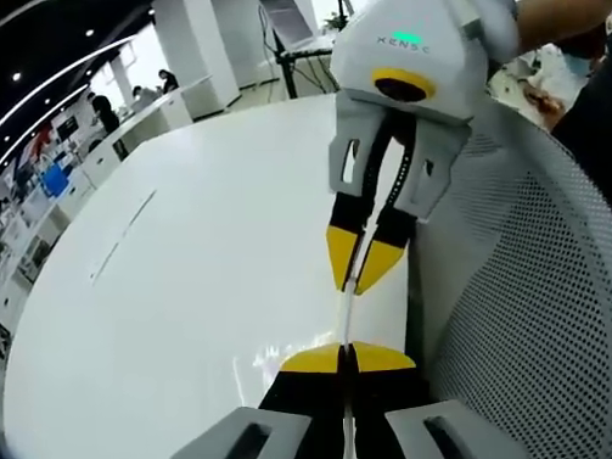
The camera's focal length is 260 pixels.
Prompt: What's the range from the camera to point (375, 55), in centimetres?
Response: about 7.5 cm

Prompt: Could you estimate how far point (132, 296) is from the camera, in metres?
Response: about 0.346 m

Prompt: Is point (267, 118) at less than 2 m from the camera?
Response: yes

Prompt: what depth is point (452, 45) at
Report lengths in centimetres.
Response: about 6.1 cm

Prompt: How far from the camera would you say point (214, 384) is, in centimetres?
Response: about 22.4 cm

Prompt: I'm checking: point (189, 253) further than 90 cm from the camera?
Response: no

